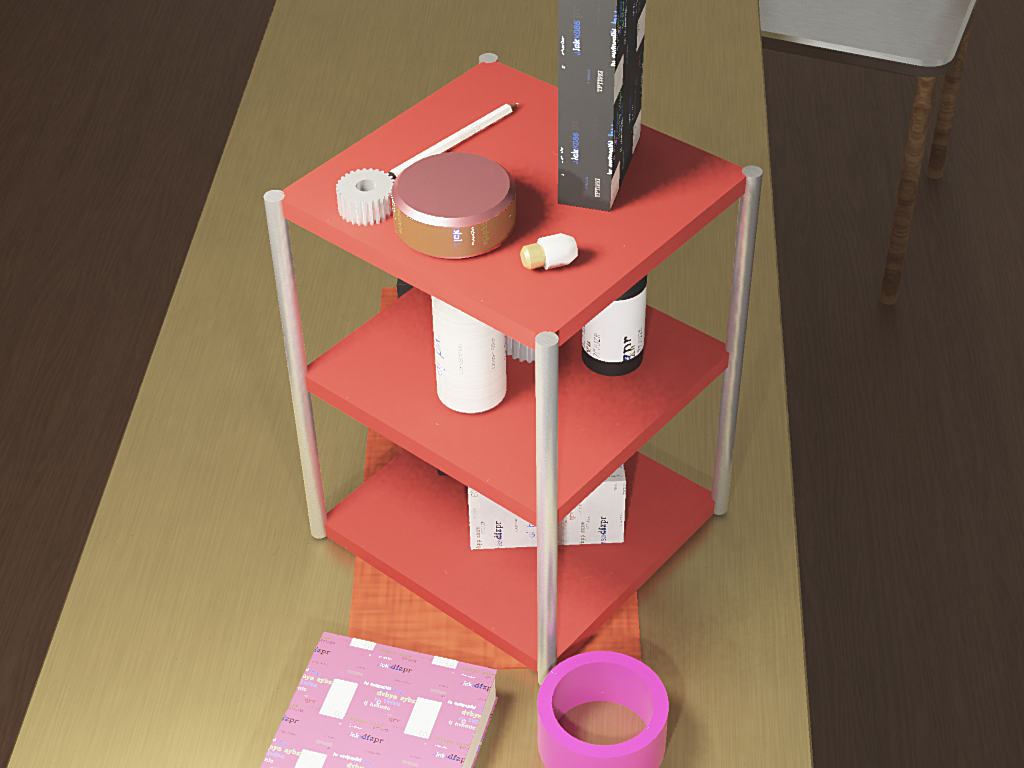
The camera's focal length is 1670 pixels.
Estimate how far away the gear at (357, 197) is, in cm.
114.4
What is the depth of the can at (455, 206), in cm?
112.7
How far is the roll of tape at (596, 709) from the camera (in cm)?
123.3
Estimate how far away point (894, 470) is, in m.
2.464
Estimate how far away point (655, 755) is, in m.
1.229
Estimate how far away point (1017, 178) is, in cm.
300.1
